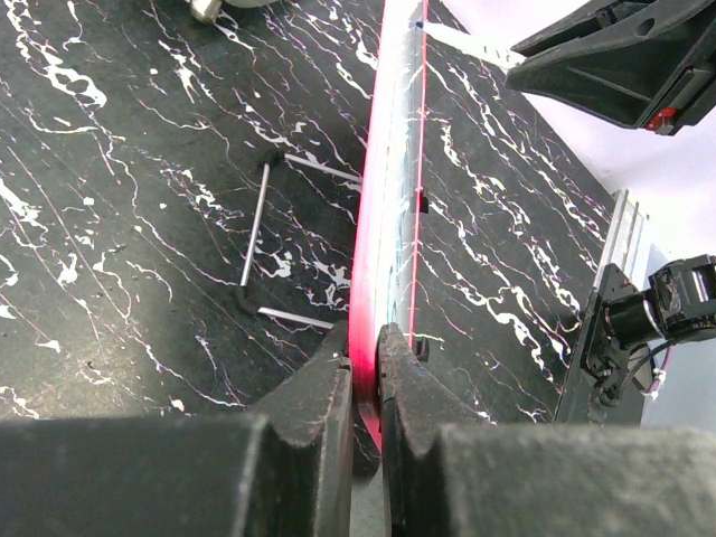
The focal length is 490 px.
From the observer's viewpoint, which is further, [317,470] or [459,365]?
[459,365]

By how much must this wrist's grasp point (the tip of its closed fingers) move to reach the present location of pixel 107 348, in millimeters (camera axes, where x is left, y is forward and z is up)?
(161, 161, -32)

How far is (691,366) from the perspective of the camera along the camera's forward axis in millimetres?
711

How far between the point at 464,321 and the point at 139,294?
0.990 feet

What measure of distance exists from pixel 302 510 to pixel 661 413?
0.718 meters

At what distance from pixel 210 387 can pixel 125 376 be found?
0.054 metres

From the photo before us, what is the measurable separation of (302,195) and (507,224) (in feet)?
0.914

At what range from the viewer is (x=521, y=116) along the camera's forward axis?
2.324 feet

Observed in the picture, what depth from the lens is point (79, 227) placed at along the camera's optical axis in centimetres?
32.8

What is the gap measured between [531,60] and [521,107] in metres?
0.487

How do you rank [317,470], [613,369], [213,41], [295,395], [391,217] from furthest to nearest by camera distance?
[613,369] → [213,41] → [391,217] → [295,395] → [317,470]

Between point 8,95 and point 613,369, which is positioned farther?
point 613,369

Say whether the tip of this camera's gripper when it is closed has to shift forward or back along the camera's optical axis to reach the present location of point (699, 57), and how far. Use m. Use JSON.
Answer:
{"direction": "forward", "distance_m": 0.073}

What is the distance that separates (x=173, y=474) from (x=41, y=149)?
1.234ft

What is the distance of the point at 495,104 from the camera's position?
0.681m

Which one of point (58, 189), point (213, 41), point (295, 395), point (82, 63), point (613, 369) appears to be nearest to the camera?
point (295, 395)

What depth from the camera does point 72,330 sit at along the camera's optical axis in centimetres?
30.3

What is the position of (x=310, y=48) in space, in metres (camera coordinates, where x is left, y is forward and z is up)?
(0.050, 0.517, 0.234)

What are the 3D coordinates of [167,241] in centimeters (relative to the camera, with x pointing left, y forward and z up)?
(13.9, 35.6, 2.0)

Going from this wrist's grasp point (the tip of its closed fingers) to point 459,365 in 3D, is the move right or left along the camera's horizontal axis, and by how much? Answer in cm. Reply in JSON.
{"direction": "right", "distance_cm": 9.5}

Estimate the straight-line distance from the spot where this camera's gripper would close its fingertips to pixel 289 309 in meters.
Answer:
0.246

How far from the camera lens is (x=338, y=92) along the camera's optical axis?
51.5 centimetres

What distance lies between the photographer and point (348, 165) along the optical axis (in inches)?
19.03

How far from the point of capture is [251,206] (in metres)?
0.405

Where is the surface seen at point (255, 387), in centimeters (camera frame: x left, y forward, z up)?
(7.3, 35.0, -8.6)

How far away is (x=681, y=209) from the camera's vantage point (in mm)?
768

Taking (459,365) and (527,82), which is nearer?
(527,82)
